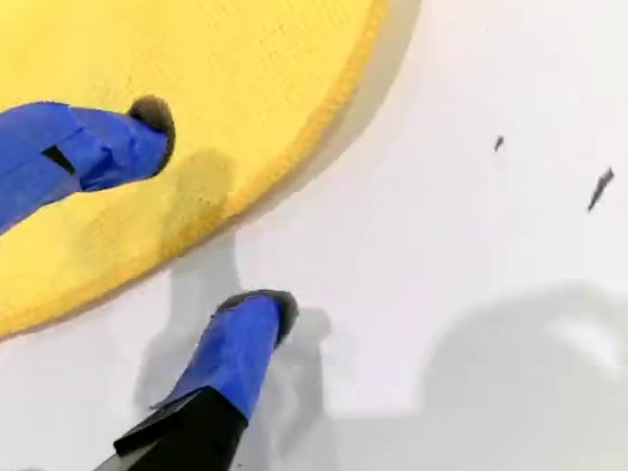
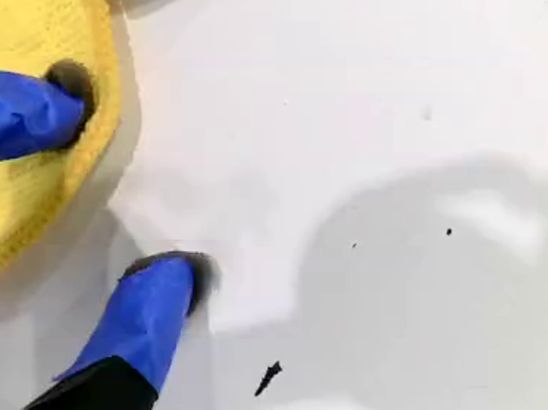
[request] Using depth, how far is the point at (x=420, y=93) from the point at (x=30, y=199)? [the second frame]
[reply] 9.1 cm
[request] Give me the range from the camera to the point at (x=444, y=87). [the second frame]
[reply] 13.6 cm
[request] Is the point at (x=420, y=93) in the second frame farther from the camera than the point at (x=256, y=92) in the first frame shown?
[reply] no
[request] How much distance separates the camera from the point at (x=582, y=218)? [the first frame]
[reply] 14.2 cm
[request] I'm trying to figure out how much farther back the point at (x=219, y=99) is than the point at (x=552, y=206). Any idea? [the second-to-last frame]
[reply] 2.5 cm
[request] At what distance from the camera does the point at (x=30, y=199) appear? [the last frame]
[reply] 15.3 cm
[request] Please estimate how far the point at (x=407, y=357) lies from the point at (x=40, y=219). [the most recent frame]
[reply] 8.8 cm
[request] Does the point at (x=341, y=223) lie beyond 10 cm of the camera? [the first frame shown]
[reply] yes
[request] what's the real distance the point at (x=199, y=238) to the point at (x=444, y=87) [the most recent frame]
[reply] 6.2 cm
